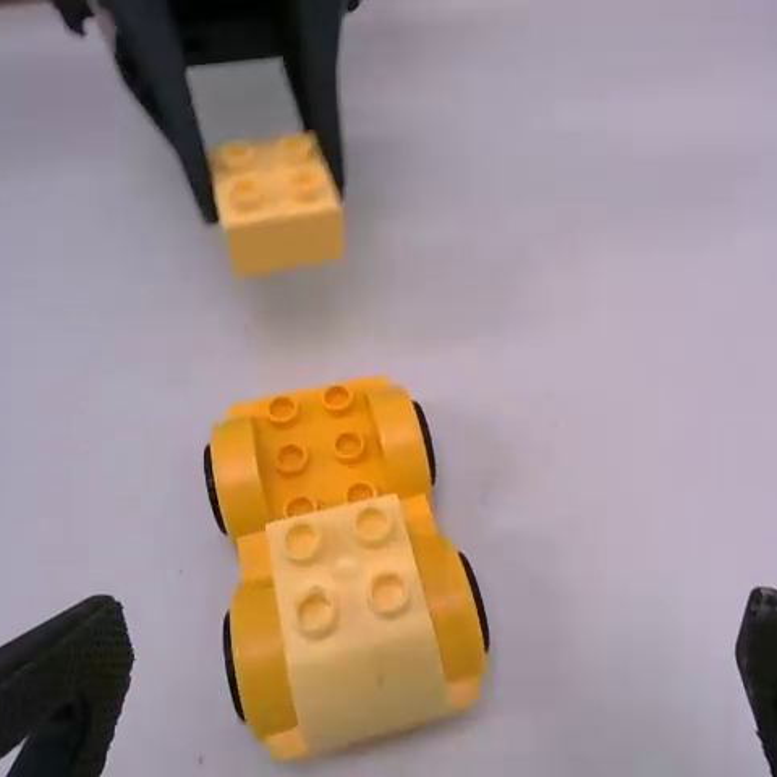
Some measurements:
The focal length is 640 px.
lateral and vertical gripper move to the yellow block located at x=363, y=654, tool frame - left by 0.6 inches and down by 1.4 inches
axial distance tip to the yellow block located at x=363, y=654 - 1.0 inches
